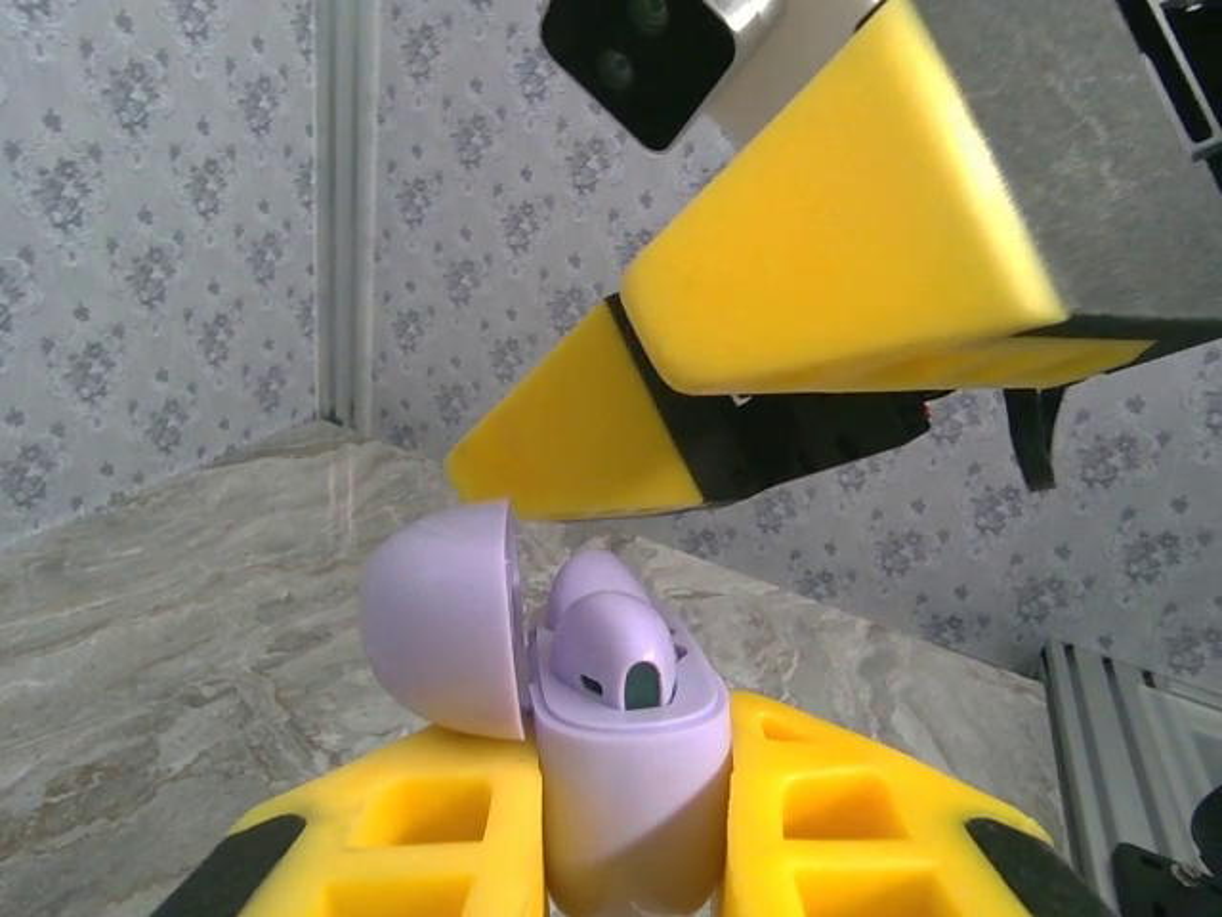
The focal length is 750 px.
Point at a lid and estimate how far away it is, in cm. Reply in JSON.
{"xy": [443, 635], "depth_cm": 7.0}
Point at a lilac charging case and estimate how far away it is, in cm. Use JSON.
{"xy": [625, 705], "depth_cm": 7.2}
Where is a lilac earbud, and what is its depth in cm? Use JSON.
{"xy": [613, 648], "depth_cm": 7.2}
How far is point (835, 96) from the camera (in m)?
0.066
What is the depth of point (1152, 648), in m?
0.607
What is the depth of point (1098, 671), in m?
0.601
